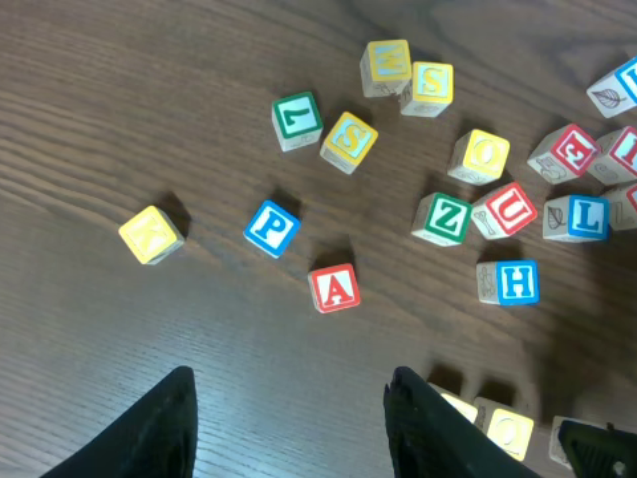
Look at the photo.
<question>Measured only along the gripper's pointing direction, how far away from the fingertips is the yellow-topped cube at [386, 64] (inches)? Tell me briefly.</question>
<answer>That'd be 10.6 inches.</answer>
<question>the move, not forward, that aims the claw at the yellow-topped cube at [386, 64] (inches)? Tell me briefly.</question>
<answer>2.8 inches to the right and 1.9 inches up, then it's aligned.</answer>
<question>Is the tool tip left of the yellow cube at [150, 234]?</question>
<answer>No.</answer>
<question>Guess how far the yellow cube at [150, 234] is from the lens. Measure in inches. Tell me briefly.</question>
<answer>Its depth is about 11.7 inches.</answer>
